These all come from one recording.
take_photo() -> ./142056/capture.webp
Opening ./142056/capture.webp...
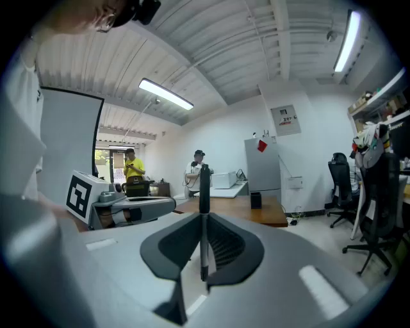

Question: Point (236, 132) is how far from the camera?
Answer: About 2.20 m.

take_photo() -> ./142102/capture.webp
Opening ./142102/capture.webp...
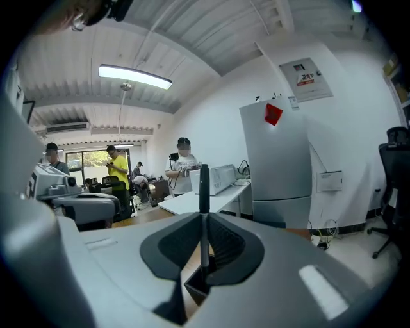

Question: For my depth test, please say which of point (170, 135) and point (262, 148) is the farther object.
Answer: Point (170, 135).

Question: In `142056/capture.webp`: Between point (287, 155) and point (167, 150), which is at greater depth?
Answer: Point (167, 150).

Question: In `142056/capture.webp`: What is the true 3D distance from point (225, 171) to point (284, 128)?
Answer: About 1.60 m.

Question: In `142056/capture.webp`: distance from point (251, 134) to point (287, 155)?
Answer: About 0.90 m.

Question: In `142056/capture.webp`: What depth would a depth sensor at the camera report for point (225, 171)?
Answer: About 2.38 m.

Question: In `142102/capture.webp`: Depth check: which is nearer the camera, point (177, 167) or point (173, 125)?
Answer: Point (177, 167).

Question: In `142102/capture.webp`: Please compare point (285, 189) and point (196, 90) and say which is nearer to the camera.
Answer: Point (285, 189).

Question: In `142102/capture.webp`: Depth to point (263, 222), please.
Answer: About 0.74 m.

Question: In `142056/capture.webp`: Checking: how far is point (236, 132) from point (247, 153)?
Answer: About 0.95 m.

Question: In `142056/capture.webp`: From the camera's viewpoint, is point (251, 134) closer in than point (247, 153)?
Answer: Nope.

